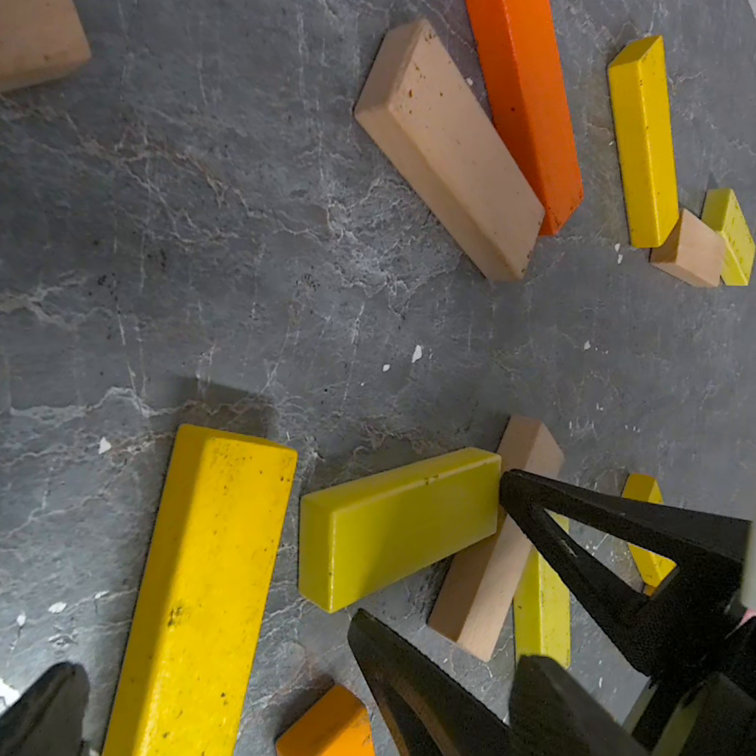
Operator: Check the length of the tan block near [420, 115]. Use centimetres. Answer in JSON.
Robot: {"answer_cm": 8.9}
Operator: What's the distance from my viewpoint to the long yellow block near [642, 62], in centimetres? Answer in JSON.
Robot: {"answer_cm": 25.6}
